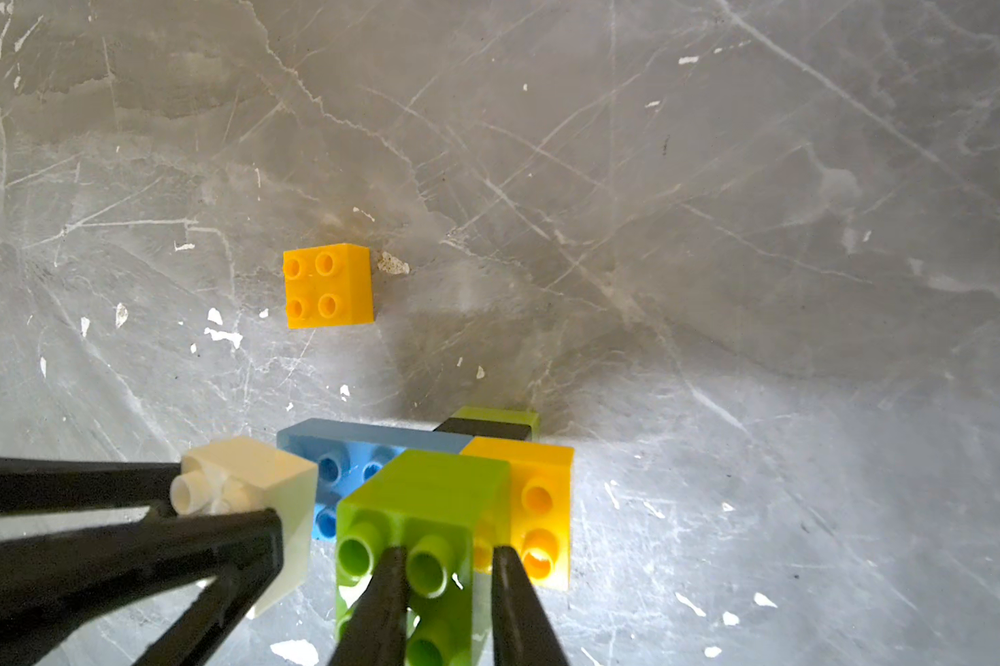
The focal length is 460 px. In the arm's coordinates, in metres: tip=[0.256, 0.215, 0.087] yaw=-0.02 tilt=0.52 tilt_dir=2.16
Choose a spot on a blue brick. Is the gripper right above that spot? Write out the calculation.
Blue brick: pixel (352, 448)
Spot straight below the gripper: (447, 569)
Offset right in the picture ≈ -0.040 m
Offset up in the picture ≈ 0.010 m
Picture right, in the arm's axes = (cos(yaw), sin(yaw)) = (cos(-0.02), sin(-0.02)) = (1.000, -0.020)
Picture up, in the arm's axes = (-sin(yaw), cos(yaw)) = (0.020, 1.000)
Move = offset right × picture right + offset up × picture up = -0.040 × (1.000, -0.020) + 0.010 × (0.020, 1.000) = (-0.040, 0.011) m
Goal = tip + move = (0.256, 0.215) + (-0.040, 0.011) = (0.216, 0.226) m
Distance to move = √((-0.040)² + 0.011²) = 0.041 m
Lined up (within 0.02 m)? 0.041 ≥ 0.02, so no
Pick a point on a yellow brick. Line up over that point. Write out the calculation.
Yellow brick: pixel (329, 272)
Spot straight below the gripper: (447, 569)
Offset right in the picture ≈ -0.068 m
Offset up in the picture ≈ 0.060 m
Picture right, in the arm's axes = (cos(yaw), sin(yaw)) = (cos(-0.02), sin(-0.02)) = (1.000, -0.020)
Picture up, in the arm's axes = (-sin(yaw), cos(yaw)) = (0.020, 1.000)
Move = offset right × picture right + offset up × picture up = -0.068 × (1.000, -0.020) + 0.060 × (0.020, 1.000) = (-0.067, 0.061) m
Goal = tip + move = (0.256, 0.215) + (-0.067, 0.061) = (0.189, 0.276) m
Distance to move = √((-0.067)² + 0.061²) = 0.091 m
Lined up before the move (within 0.02 m)? 0.091 ≥ 0.02, so no
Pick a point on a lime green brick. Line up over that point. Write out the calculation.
Lime green brick: pixel (434, 505)
Spot straight below the gripper: (447, 569)
Offset right in the picture ≈ -0.002 m
Offset up in the picture ≈ 0.014 m
Picture right, in the arm's axes = (cos(yaw), sin(yaw)) = (cos(-0.02), sin(-0.02)) = (1.000, -0.020)
Picture up, in the arm's axes = (-sin(yaw), cos(yaw)) = (0.020, 1.000)
Move = offset right × picture right + offset up × picture up = -0.002 × (1.000, -0.020) + 0.014 × (0.020, 1.000) = (-0.002, 0.014) m
Goal = tip + move = (0.256, 0.215) + (-0.002, 0.014) = (0.254, 0.229) m
Distance to move = √((-0.002)² + 0.014²) = 0.014 m
Lined up before the move (within 0.02 m)? 0.014 < 0.02, so yes
